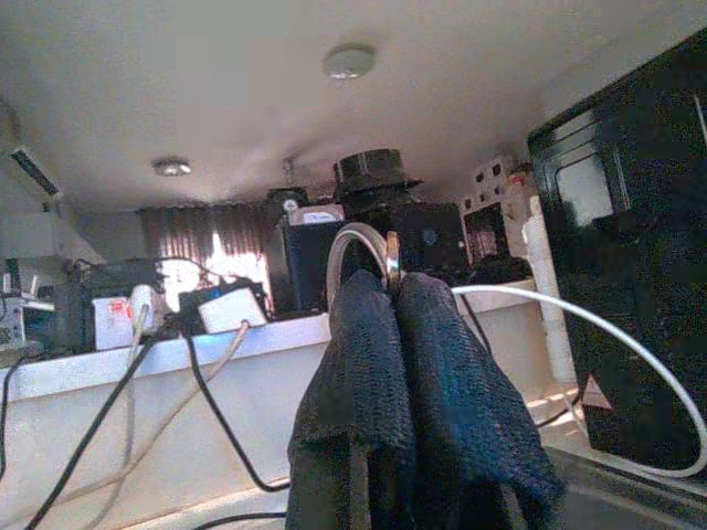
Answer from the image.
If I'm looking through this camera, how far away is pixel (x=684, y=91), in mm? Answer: 431 millimeters
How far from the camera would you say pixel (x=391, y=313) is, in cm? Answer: 8.0 centimeters
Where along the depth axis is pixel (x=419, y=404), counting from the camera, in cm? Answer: 6.5 centimeters
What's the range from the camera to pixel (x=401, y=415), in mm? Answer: 60 millimeters
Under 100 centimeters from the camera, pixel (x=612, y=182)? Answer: Yep
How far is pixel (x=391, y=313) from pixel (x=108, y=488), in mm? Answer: 549 millimeters
